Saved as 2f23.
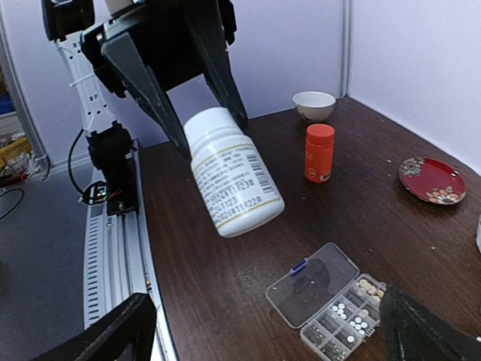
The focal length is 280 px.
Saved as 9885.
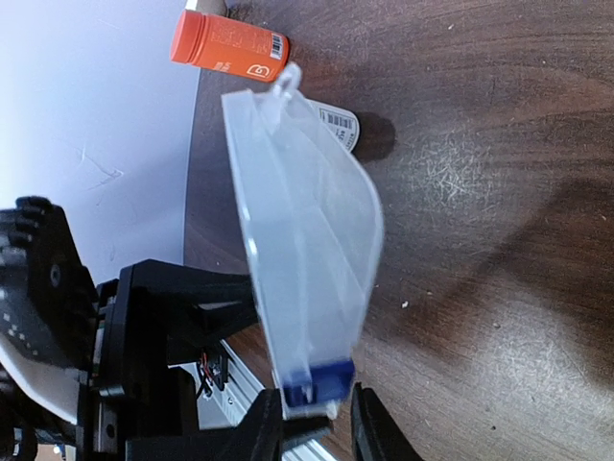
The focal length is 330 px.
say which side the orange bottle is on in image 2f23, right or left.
right

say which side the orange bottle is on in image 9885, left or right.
left

